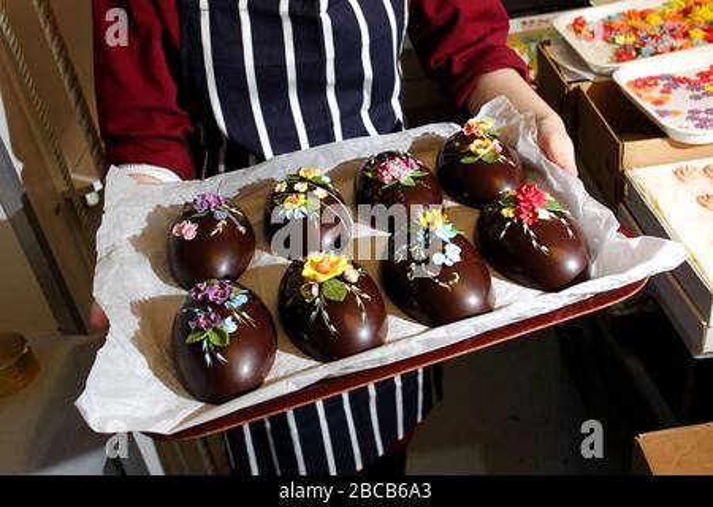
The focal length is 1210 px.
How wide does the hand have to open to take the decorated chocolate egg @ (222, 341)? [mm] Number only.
107
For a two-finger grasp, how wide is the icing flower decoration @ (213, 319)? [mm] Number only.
73
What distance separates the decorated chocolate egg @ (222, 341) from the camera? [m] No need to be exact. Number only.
1.25
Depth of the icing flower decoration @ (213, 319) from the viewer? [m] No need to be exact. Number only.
1.26
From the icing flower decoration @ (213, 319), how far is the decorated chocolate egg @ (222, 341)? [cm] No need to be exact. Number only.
3
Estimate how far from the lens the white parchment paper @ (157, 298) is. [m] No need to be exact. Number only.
1.36
